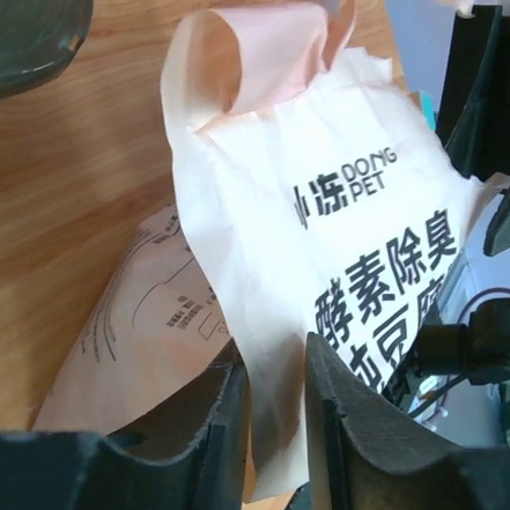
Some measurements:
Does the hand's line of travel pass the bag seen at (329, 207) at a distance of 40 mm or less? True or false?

true

